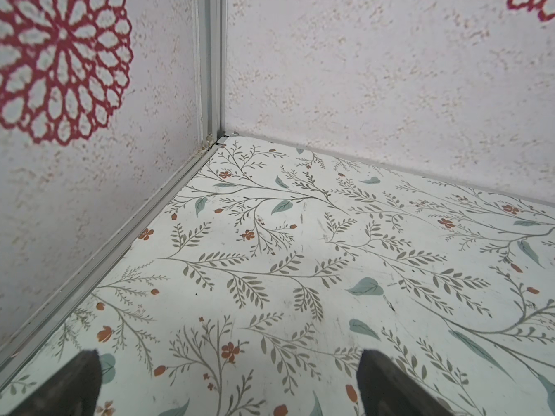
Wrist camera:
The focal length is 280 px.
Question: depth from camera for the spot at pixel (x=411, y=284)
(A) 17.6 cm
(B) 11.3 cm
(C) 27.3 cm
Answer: (C)

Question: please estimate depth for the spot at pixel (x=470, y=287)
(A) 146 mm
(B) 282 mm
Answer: (B)

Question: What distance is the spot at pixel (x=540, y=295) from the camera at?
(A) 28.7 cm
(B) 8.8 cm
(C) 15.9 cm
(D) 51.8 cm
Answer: (A)

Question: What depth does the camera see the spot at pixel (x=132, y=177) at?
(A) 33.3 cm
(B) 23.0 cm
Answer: (A)

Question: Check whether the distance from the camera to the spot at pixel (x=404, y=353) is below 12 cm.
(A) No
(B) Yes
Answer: (A)

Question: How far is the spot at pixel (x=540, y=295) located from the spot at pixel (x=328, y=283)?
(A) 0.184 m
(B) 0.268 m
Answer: (A)

